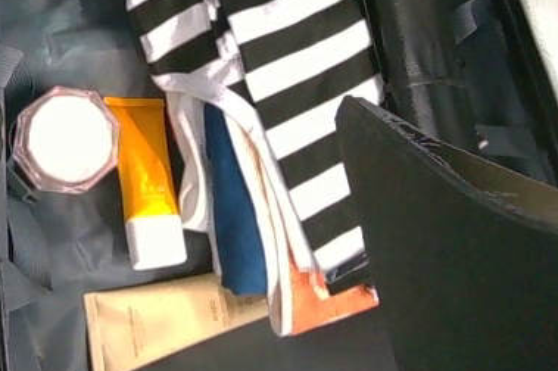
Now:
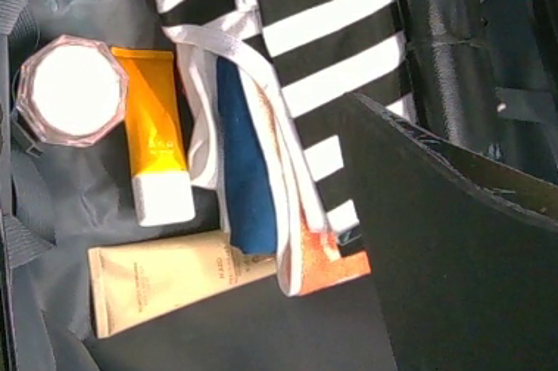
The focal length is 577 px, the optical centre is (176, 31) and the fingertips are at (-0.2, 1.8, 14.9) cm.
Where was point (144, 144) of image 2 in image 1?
[136, 189]
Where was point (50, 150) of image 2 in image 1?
[46, 198]
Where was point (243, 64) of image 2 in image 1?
[228, 109]
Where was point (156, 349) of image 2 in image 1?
out of view
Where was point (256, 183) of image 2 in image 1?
[245, 224]
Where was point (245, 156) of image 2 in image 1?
[233, 198]
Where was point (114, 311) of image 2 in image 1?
[110, 356]
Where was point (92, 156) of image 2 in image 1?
[86, 203]
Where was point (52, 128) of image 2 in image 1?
[47, 176]
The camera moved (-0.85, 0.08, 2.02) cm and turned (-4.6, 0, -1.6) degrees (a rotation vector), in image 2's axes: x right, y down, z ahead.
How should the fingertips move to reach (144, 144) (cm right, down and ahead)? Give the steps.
Match in image 1: (136, 189)
Lens distortion: small
Corrected for the turn = (136, 189) rotated by (4.6, 0, 1.6) degrees = (133, 139)
Disparity in x = 133 − 144 = -11 px
Pixels from centre = 133 − 176 = -43 px
Depth = (focal length × move right − pixels from centre × move ahead) ÷ disparity = (577 × (-0.85) − (-43) × 2.02) ÷ (-11) = (-490.45 − (-86.86)) ÷ (-11) = -403.59 ÷ (-11) = 36.7 cm
Right of the camera = (x − centre x) × depth ÷ focal length = (144 − 176) × 36.7 ÷ 577 = -2.0 cm
Down from the camera = (y − centre y) × depth ÷ focal length = (144 − 31) × 36.7 ÷ 577 = 7.2 cm
Offset = (right, down, depth) − fingertips = (-2.0, 7.2, 36.7) − (-0.2, 1.8, 14.9) = (-1.8, 5.4, 21.8) cm
Between the fingers? no
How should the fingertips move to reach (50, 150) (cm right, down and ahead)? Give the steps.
Match in image 1: (46, 198)
Lens distortion: small
Corrected for the turn = (46, 198) rotated by (4.6, 0, 1.6) degrees = (45, 145)
Disparity in x = 45 − 50 = -5 px, too small to triangulate
Estimated depth ≈ 34.8 cm
Right of the camera = (x − centre x) × depth ÷ focal length = (50 − 176) × 34.8 ÷ 577 = -7.6 cm
Down from the camera = (y − centre y) × depth ÷ focal length = (150 − 31) × 34.8 ÷ 577 = 7.2 cm
Offset = (right, down, depth) − fingertips = (-7.6, 7.2, 34.8) − (-0.2, 1.8, 14.9) = (-7.4, 5.4, 19.9) cm
Between the fingers? no
